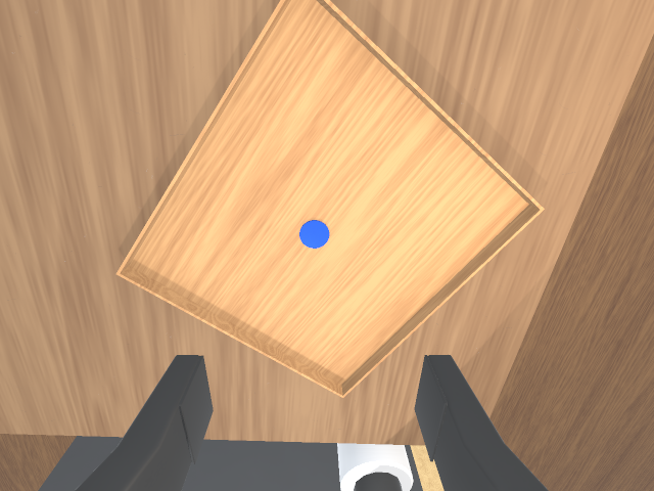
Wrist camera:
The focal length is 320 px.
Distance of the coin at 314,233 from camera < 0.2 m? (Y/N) N.
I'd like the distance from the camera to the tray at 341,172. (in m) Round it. The camera is 0.26 m from the tray at 341,172.
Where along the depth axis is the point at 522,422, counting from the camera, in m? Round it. It's about 1.51 m away.
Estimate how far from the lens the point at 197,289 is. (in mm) Approximately 293 mm.
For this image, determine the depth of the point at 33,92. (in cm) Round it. 23 cm or so.
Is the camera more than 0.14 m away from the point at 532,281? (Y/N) Y.
